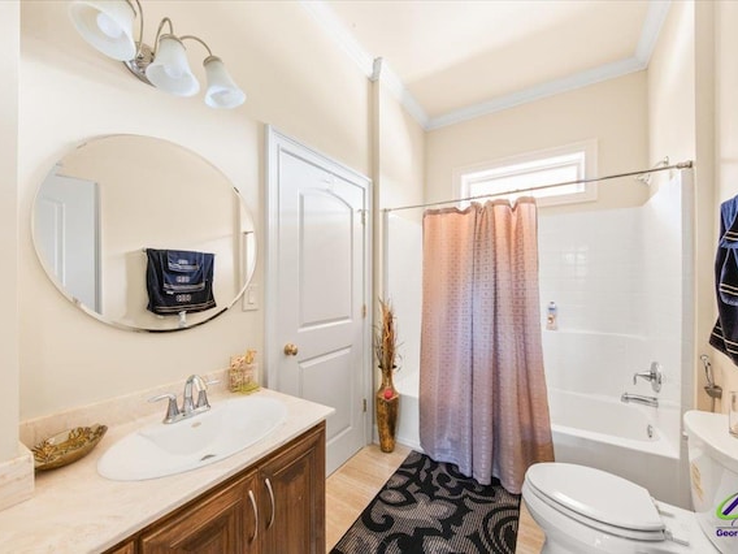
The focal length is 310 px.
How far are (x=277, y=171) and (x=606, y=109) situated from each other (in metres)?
2.63

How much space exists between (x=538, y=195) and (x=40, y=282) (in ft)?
10.4

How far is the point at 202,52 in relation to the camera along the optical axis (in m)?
1.31

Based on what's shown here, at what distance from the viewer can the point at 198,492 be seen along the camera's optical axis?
2.46 feet

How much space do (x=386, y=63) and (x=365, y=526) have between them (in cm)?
303

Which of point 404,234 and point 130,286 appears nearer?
point 130,286

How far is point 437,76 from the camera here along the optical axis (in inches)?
97.8

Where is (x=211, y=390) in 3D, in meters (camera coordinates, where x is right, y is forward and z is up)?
(-0.68, 1.32, -0.49)

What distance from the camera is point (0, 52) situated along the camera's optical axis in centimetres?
71

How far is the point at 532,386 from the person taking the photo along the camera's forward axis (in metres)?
1.85

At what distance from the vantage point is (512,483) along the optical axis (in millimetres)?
1811

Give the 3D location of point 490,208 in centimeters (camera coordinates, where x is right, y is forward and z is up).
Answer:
(78, 197, 44)

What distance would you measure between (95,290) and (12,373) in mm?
333

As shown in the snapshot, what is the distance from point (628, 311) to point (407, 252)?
5.72ft

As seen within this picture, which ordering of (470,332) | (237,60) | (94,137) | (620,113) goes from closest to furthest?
(94,137), (237,60), (470,332), (620,113)

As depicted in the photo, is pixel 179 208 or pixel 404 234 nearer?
pixel 179 208

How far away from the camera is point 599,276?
244cm

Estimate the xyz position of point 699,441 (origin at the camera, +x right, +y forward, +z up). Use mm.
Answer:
(1129, 1048, -561)

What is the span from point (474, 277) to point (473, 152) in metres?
1.58

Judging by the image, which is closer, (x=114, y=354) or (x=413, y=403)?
(x=114, y=354)

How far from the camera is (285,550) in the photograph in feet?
3.39

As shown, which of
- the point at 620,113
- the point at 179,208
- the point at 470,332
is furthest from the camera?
the point at 620,113

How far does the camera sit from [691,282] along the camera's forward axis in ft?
4.97
